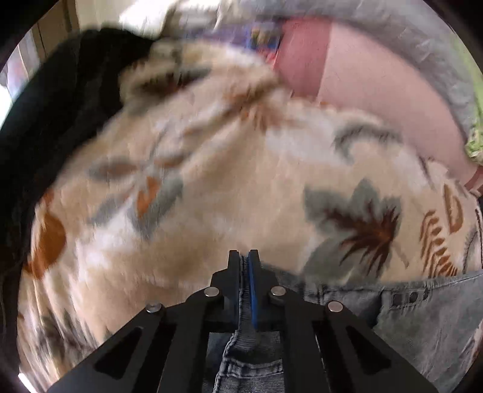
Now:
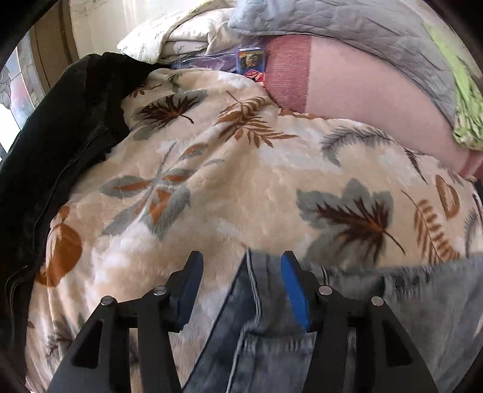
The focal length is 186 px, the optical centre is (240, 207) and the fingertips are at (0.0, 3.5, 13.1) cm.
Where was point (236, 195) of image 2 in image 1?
[236, 187]
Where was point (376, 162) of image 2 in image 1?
[389, 164]
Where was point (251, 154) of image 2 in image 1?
[256, 141]
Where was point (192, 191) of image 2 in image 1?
[186, 180]
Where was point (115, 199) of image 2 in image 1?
[102, 184]
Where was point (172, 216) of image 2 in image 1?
[160, 209]
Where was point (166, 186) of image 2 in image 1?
[156, 173]
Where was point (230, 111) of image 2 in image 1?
[236, 91]
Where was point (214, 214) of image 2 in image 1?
[210, 208]
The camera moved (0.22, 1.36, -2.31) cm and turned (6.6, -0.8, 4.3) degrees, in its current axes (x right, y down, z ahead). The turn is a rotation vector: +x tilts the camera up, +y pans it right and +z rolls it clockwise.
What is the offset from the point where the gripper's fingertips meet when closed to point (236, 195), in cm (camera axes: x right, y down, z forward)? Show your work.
In image 1: (236, 187)
Lens distortion: small
Corrected for the turn = (236, 187) rotated by (-6.6, 0.8, -4.3) degrees = (238, 209)
Disparity in y = 209 − 195 = 14 px
Pixels from centre = 209 − 207 = 2 px
Depth = (focal length × move down − pixels from centre × move ahead) / disparity = (186 × 1.36 − 2 × (-2.31)) / 14 = (252.96 − (-4.62)) / 14 = 257.58 / 14 = 18.4 cm
Right of the camera = (x − centre x) × depth / focal length = (236 − 240) × 18.4 / 186 = -0.4 cm
Down from the camera = (y − centre y) × depth / focal length = (195 − 207) × 18.4 / 186 = -1.2 cm
Offset = (right, down, depth) − fingertips = (-0.4, -1.2, 18.4) − (0.0, 3.5, 13.1) = (-0.4, -4.7, 5.3) cm
Between the fingers? no
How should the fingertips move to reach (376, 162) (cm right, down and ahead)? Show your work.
In image 1: (389, 164)
Lens distortion: too large to triangulate
Depth ≈ 23.5 cm
Right of the camera ≈ 21.9 cm
Down from the camera ≈ -7.3 cm
Offset = (right, down, depth) − fingertips = (21.9, -7.3, 23.5) − (0.0, 3.5, 13.1) = (21.9, -10.8, 10.4) cm
Between the fingers? no
